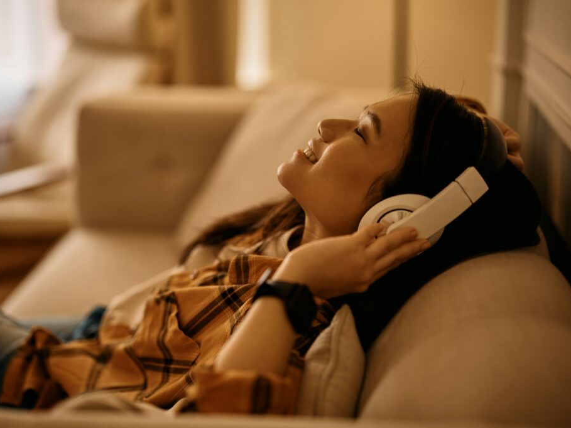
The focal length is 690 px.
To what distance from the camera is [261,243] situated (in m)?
1.13

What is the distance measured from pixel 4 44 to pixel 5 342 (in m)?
2.78

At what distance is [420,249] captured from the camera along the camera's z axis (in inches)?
33.4

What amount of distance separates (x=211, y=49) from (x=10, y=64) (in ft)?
4.22

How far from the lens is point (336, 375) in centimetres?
72

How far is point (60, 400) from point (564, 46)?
98 centimetres

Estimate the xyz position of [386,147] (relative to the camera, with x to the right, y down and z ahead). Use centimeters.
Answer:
(14, -9, 95)

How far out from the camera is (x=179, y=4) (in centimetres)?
277

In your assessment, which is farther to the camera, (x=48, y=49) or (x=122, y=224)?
(x=48, y=49)

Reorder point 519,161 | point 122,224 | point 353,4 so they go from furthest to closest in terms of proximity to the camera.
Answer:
1. point 353,4
2. point 122,224
3. point 519,161

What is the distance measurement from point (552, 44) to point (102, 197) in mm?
1301

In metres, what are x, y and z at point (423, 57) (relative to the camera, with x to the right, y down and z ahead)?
(0.61, -0.69, 3.05)

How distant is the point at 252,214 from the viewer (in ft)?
4.28

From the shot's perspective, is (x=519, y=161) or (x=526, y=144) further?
(x=526, y=144)

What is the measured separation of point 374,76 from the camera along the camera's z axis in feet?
11.0

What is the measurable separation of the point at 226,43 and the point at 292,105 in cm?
126

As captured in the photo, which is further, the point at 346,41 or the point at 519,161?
the point at 346,41

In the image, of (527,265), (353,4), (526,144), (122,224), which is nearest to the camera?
(527,265)

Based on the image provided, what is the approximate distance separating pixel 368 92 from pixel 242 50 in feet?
5.20

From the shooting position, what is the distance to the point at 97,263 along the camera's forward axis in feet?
5.93

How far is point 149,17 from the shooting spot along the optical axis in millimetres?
2638

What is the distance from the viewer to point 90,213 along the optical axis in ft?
6.68

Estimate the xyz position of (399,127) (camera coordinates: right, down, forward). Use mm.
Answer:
(155, -119, 948)
